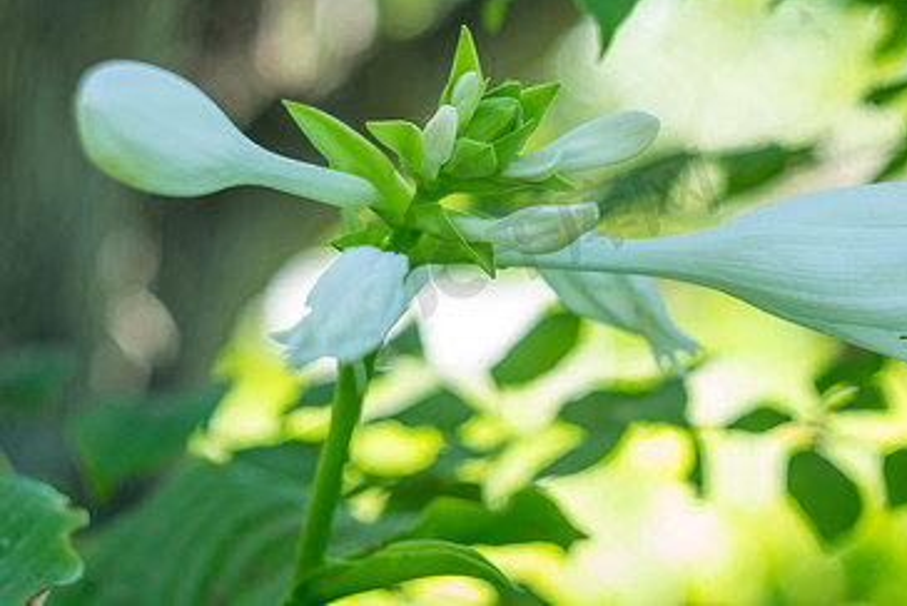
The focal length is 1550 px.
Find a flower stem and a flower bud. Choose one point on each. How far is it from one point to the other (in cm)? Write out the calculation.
Flower stem: pixel (330, 475), depth ≈ 33.6 cm
Flower bud: pixel (188, 140), depth ≈ 30.6 cm
Gap in the image plane ≈ 7.5 cm
Depth gap = 33.6 − 30.6 = 3.0 cm
Straight-line distance = √(gap in the image plane² + depth gap²) = √(7.5² + 3.0²) = 8.1 cm
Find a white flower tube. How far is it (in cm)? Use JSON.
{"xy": [833, 265], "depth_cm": 32.3}
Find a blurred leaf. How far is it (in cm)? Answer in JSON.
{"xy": [494, 522], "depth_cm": 37.8}
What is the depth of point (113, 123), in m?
0.29
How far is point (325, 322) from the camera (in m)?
0.29
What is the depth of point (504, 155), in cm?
33.8
